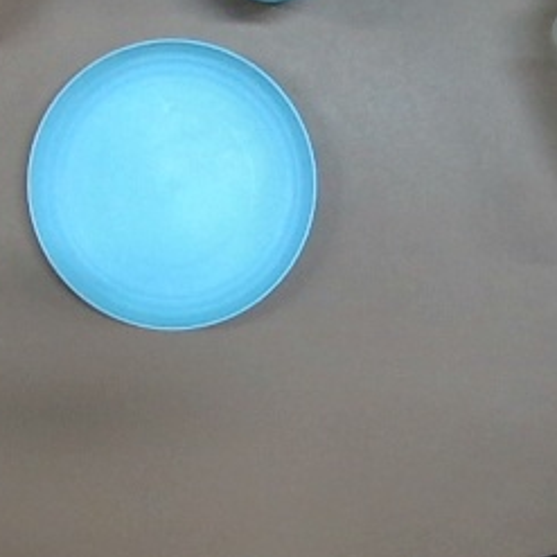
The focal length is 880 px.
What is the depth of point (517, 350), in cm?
63.3
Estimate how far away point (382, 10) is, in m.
0.598
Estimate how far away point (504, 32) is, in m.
0.598
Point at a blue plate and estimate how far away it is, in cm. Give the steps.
Position in the image: (170, 168)
Opposite edges: (171, 41), (171, 328)
Size in the image = 328 − 41 = 287 px
Physical size ≈ 19.8 cm
Depth = focal length × physical size / size in the image = 880 × 19.8 / 287 = 60.7 cm
